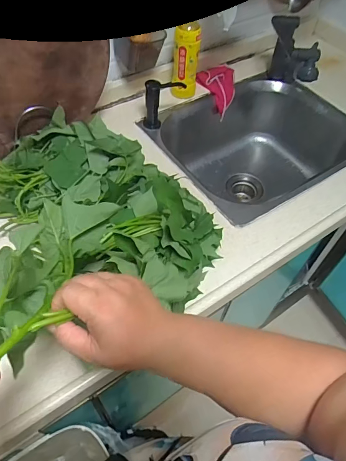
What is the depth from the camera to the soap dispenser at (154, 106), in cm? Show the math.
Edge pixels: (154, 79), (154, 129)
Real span across the line of sight ≈ 12.2 cm
Apparent span = 129 - 79 = 50 px
Focal length ≈ 360 px
Distance = focal length * real span / apparent span = 360 * 12.2 / 50 = 87.8 cm
